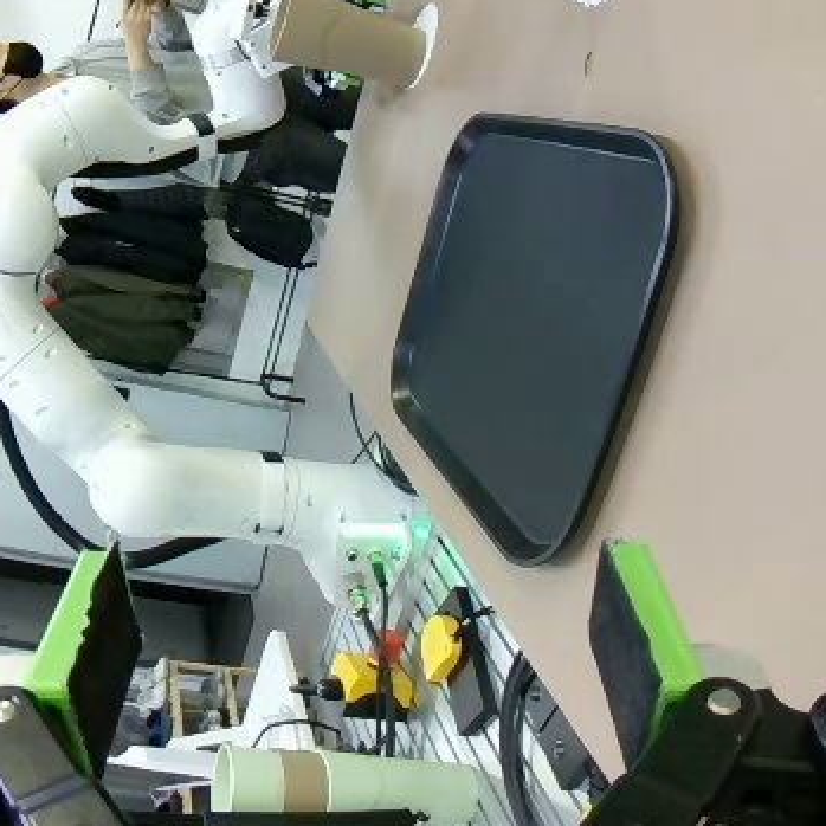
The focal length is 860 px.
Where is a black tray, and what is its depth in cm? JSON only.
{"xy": [555, 216], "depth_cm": 55.8}
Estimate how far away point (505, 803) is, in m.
0.71
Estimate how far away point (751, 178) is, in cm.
37.7
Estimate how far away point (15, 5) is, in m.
3.82
